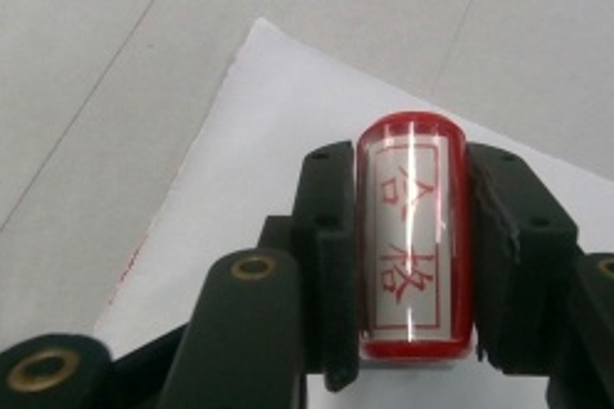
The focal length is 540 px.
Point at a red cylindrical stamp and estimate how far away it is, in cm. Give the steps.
Position in the image: (412, 221)
Opposite edges: (409, 112), (417, 360)
Size in the image = √((417 − 409)² + (360 − 112)²) = 248 px
True size ≈ 4.7 cm
Depth = focal length × true size / size in the image = 540 × 4.7 / 248 = 10.2 cm
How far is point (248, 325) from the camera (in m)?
0.067
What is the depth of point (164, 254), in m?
0.143
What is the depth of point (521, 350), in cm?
9.0
